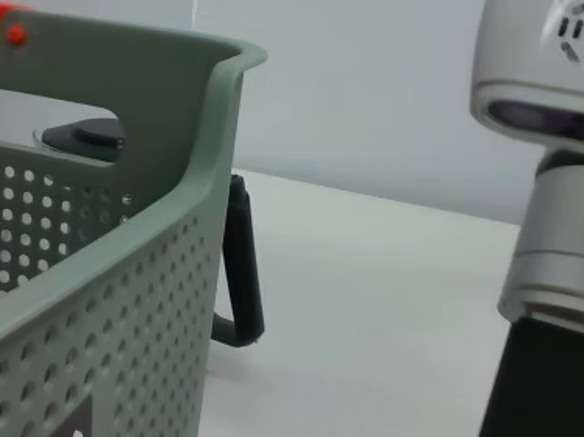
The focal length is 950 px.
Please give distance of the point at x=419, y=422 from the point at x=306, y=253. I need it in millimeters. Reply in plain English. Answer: The straight-line distance between the point at x=419, y=422 and the point at x=306, y=253 is 227 millimeters.
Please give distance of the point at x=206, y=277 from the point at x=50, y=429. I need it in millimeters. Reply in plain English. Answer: The straight-line distance between the point at x=206, y=277 and the point at x=50, y=429 is 118 millimeters.
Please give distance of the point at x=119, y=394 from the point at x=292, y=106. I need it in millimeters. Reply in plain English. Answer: The straight-line distance between the point at x=119, y=394 and the point at x=292, y=106 is 632 millimeters.
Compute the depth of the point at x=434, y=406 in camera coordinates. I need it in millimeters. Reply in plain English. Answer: The z-distance from the camera to the point at x=434, y=406 is 508 millimeters.
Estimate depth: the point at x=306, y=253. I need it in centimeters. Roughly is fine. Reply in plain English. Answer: In camera coordinates, the point at x=306, y=253 has a depth of 70 centimeters.
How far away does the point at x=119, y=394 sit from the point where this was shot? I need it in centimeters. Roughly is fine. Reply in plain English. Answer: The point at x=119, y=394 lies at roughly 27 centimeters from the camera.
